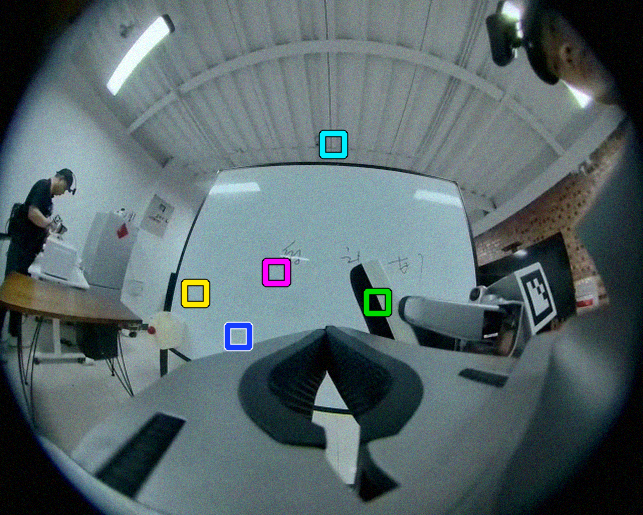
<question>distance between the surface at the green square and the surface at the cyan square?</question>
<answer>199.3 centimetres</answer>
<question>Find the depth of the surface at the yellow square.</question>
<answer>47.3 centimetres</answer>
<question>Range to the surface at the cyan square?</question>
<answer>156.4 centimetres</answer>
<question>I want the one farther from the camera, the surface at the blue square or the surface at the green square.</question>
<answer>The surface at the blue square</answer>
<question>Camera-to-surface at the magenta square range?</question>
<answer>47.2 centimetres</answer>
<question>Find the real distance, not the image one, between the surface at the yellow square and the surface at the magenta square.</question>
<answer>34.8 centimetres</answer>
